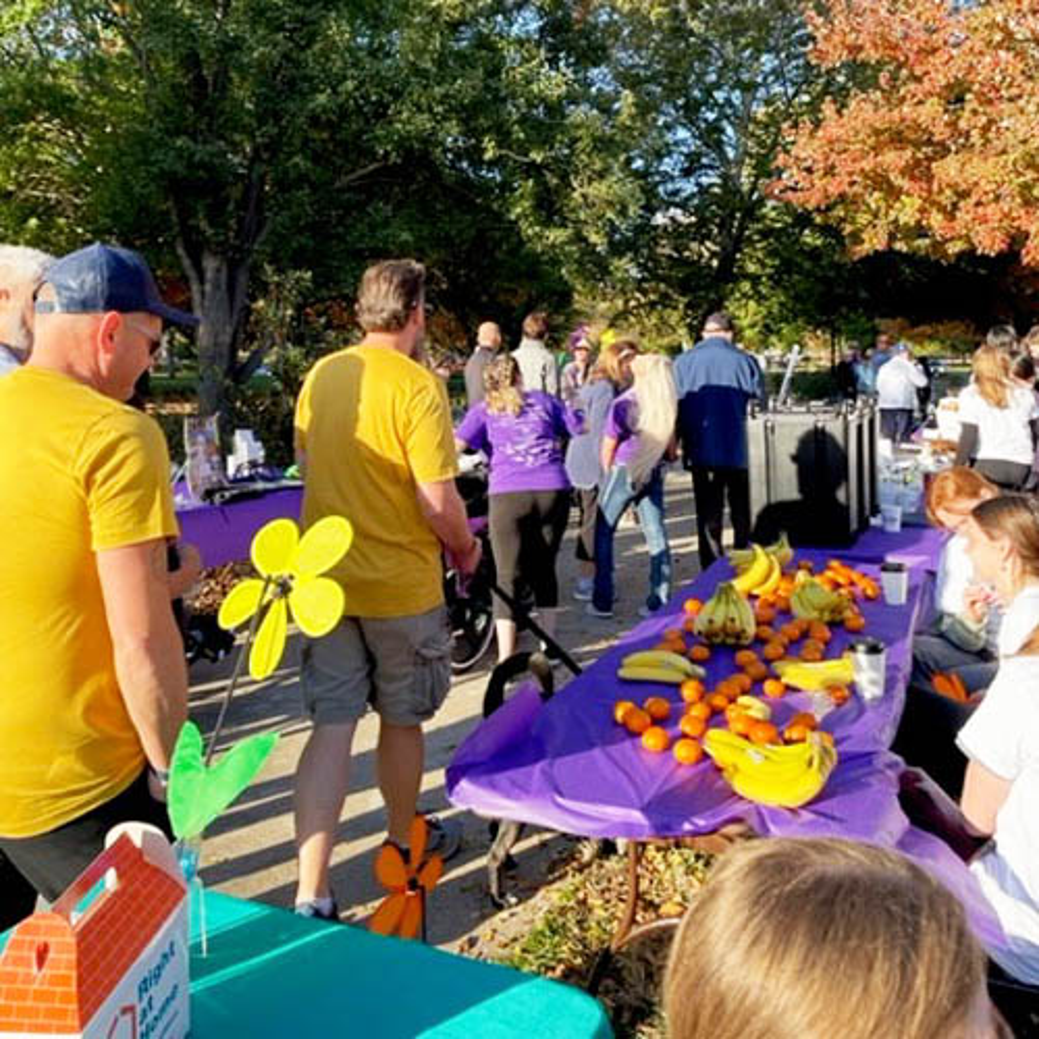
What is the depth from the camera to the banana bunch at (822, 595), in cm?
354.7
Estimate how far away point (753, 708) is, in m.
2.588
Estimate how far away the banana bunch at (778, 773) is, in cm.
214.8
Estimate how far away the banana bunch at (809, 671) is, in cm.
285.4
